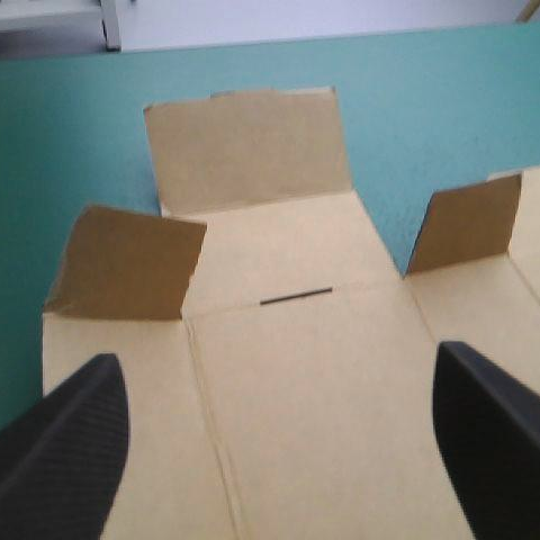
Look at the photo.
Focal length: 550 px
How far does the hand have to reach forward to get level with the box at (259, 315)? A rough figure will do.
0.28 metres.
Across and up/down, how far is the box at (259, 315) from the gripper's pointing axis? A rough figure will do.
Left 0.01 metres / down 0.13 metres.
